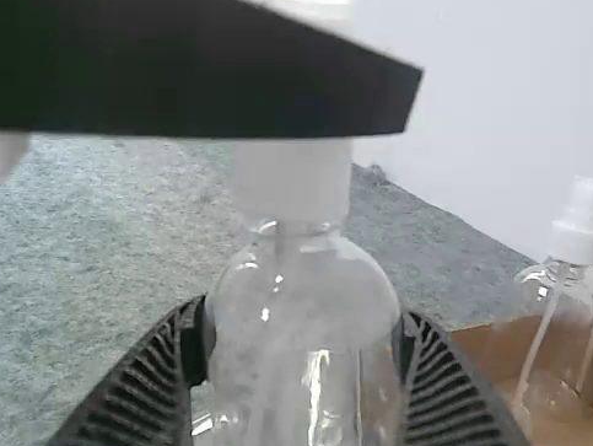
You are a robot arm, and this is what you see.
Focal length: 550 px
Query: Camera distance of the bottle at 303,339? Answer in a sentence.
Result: The z-distance from the camera to the bottle at 303,339 is 4.2 inches.
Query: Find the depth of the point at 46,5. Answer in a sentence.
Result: The camera is separated from the point at 46,5 by 2.4 inches.
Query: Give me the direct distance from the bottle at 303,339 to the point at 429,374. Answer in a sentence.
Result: Measured point to point, the bottle at 303,339 and the point at 429,374 are 1.0 inches apart.
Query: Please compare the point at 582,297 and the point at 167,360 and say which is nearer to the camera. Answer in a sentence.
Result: Of the point at 582,297 and the point at 167,360, the lower depth value goes to the point at 167,360.
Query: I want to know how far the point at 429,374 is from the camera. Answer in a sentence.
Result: The estimated depth of the point at 429,374 from the camera is 4.0 inches.
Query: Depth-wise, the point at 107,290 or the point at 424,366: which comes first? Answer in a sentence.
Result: Of the point at 107,290 and the point at 424,366, the shallower in depth is the point at 424,366.
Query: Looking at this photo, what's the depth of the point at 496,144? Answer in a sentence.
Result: The estimated depth of the point at 496,144 from the camera is 21.7 inches.
